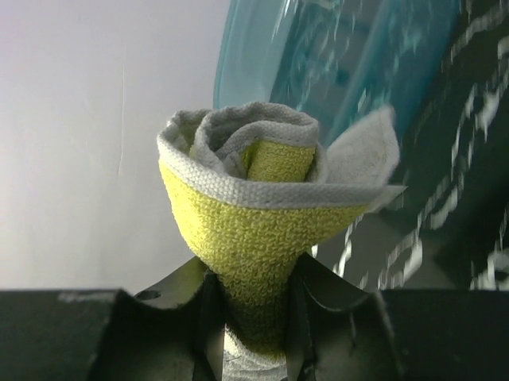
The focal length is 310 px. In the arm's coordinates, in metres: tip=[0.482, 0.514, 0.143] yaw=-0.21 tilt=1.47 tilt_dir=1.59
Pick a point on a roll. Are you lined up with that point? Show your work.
Roll: at (262, 214)
Spot straight below the gripper: (438, 257)
Gap right in the image ≈ 0.064 m, after correcting for the viewing angle (in raw pixels, the point is left of the landing spot)
Gap up in the image ≈ -0.018 m, after correcting for the viewing angle (in raw pixels, the point is above the landing spot)
Image right, in the arm's axes = (cos(yaw), sin(yaw)) = (cos(-0.21), sin(-0.21)) = (0.978, -0.208)
Image up, in the arm's axes = (-sin(yaw), cos(yaw)) = (0.208, 0.978)
Move = gap right * image right + gap up * image up = 0.064 * (0.978, -0.208) + (-0.018) * (0.208, 0.978) = (0.059, -0.031) m
Goal = tip + move = (0.482, 0.514) + (0.059, -0.031) = (0.541, 0.483) m
Distance to move = sqrt(0.059^2 + (-0.031)^2) = 0.067 m
Lined up (within 0.02 m)? 0.067 >= 0.02, so no
